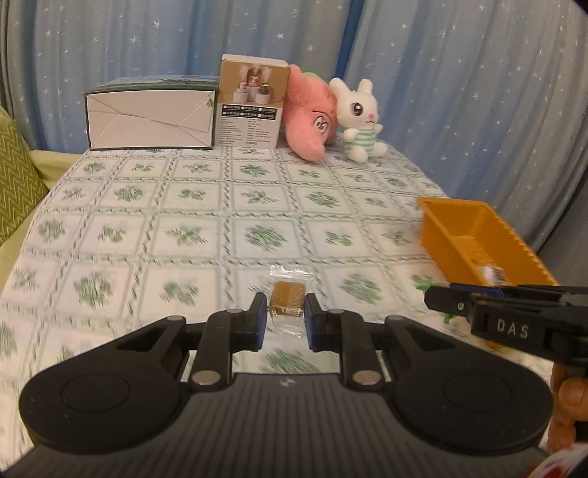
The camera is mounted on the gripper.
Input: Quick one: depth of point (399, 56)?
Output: It's 61.9 cm away.
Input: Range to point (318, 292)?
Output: Maybe 29.9 cm.
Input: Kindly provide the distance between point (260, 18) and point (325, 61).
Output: 24.3 cm or so.
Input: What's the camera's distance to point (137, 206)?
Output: That's 34.8 cm.
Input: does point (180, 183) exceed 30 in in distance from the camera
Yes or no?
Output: No.
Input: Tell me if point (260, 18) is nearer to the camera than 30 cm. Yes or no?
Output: No.
